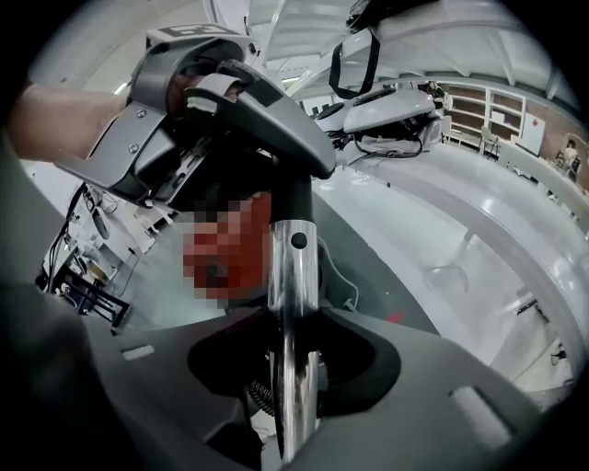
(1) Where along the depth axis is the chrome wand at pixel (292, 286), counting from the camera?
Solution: 0.086 m
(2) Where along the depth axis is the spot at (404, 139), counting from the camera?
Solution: 0.351 m
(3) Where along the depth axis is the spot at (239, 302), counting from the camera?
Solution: 0.229 m
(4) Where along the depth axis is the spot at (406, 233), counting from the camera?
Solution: 0.699 m
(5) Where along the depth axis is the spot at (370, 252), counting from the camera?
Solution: 0.560 m
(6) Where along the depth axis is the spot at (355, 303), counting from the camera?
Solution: 0.435 m
